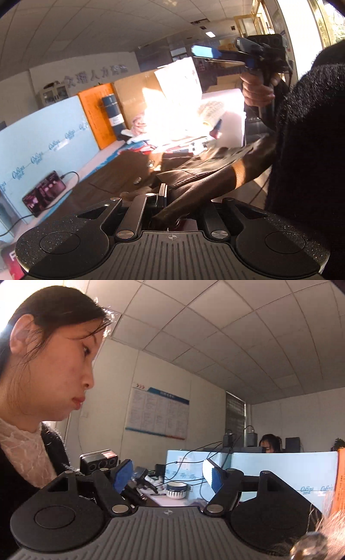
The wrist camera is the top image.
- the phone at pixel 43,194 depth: 35.5cm.
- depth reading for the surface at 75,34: 222.1cm.
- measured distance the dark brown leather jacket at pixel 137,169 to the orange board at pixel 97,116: 41.1cm.
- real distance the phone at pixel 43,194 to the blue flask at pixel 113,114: 44.6cm.
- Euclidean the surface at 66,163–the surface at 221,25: 578.9cm.
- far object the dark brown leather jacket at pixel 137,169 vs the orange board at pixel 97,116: The orange board.
